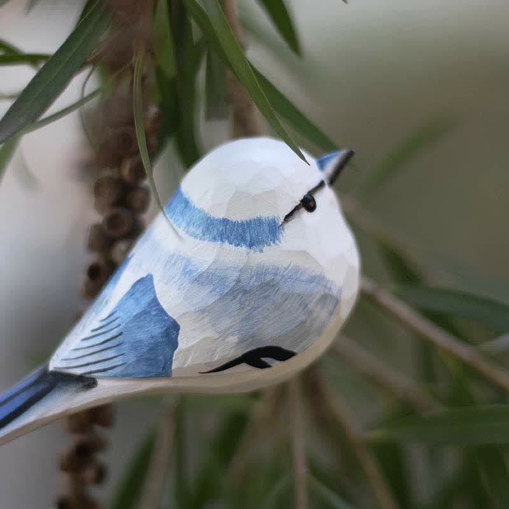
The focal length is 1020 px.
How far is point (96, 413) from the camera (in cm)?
20.0
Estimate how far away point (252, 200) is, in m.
0.164
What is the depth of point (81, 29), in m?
0.164
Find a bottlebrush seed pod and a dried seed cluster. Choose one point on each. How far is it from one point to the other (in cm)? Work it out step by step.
Bottlebrush seed pod: pixel (118, 222), depth ≈ 19.0 cm
Dried seed cluster: pixel (109, 237), depth ≈ 19.3 cm
Offset across the image ≈ 0.3 cm
Depth offset = 19.3 - 19.0 = 0.3 cm
Straight-line distance = sqrt(offset across the image^2 + depth offset^2) = sqrt(0.3^2 + 0.3^2) = 0.4 cm
